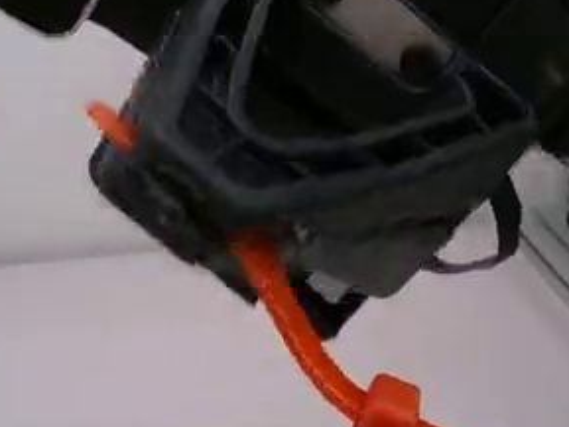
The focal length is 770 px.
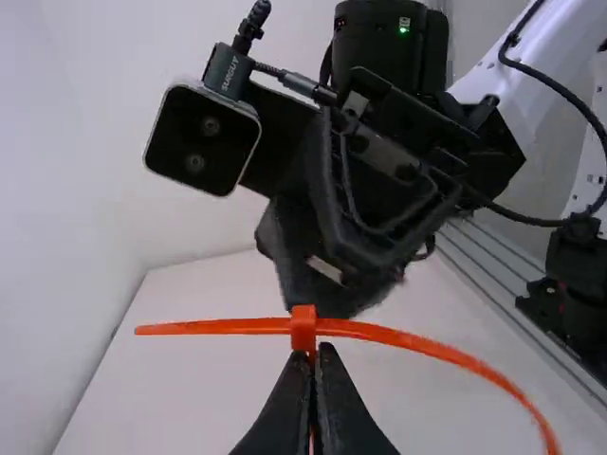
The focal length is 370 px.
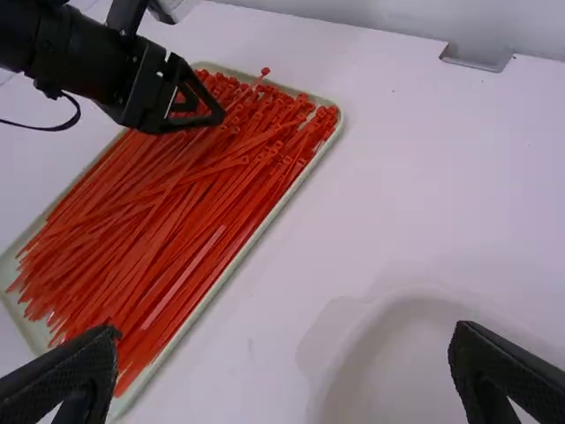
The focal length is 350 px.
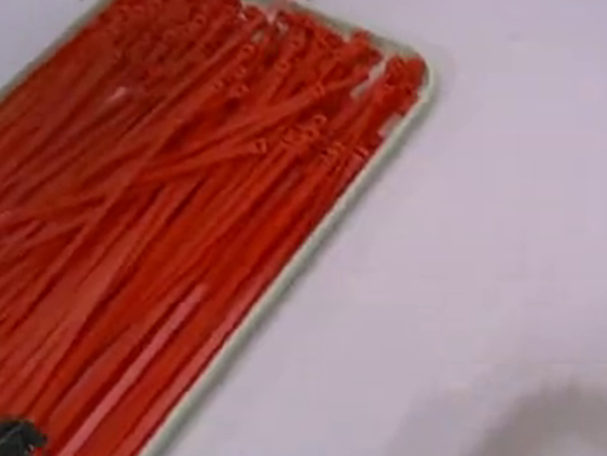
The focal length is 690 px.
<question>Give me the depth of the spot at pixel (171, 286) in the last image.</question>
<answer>36.0 cm, roughly.</answer>
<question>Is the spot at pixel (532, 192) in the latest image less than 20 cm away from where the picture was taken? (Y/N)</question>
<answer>N</answer>
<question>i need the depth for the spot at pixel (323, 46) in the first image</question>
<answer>Depth: 14.0 cm.</answer>
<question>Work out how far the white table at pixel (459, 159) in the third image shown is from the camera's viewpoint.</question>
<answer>Approximately 30.8 cm.</answer>
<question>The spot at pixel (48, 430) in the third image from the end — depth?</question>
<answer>50.5 cm, roughly.</answer>
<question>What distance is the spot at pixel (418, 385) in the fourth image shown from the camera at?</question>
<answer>Roughly 31.5 cm from the viewpoint.</answer>
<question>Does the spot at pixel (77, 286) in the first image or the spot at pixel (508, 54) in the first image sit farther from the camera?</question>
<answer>The spot at pixel (77, 286) in the first image, by depth.</answer>
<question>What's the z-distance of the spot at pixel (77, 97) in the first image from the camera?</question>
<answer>Depth: 88.1 cm.</answer>
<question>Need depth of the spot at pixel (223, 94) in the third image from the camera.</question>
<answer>41.5 cm.</answer>
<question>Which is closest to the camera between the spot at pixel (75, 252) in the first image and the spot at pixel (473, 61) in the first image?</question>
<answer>Should be the spot at pixel (473, 61) in the first image.</answer>
